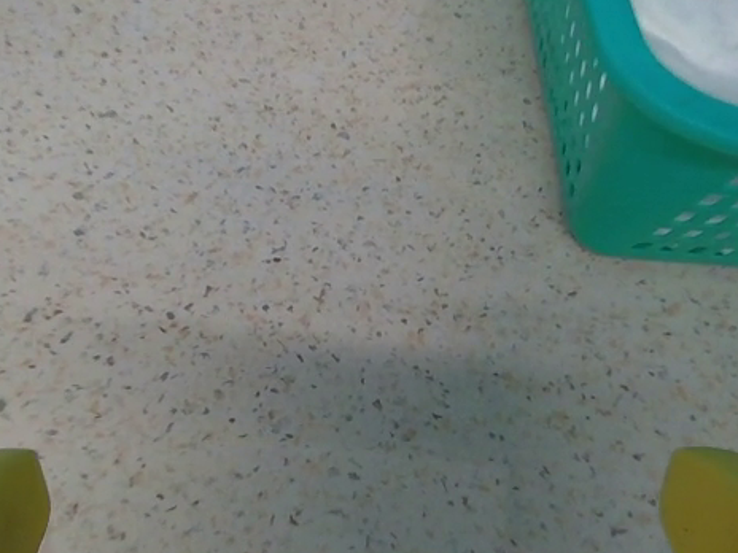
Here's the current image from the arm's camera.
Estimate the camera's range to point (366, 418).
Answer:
0.205 meters.
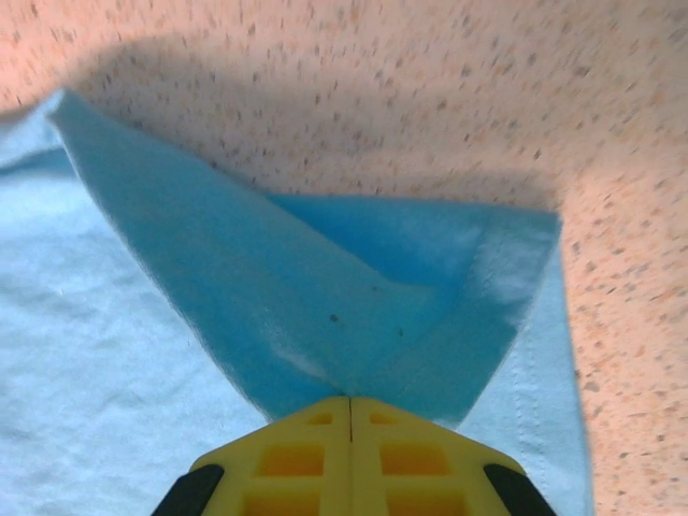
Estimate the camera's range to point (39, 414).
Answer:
0.191 meters.
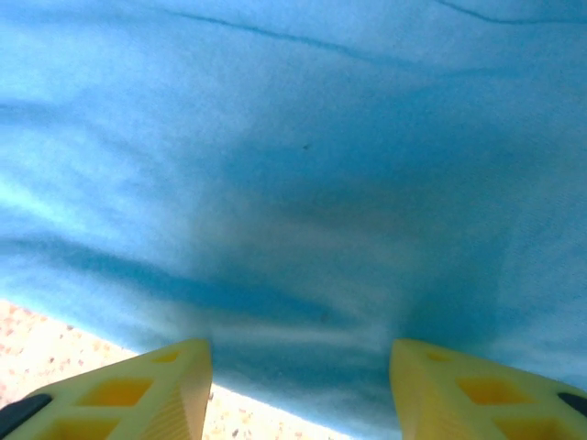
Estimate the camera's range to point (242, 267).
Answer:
0.098 meters.
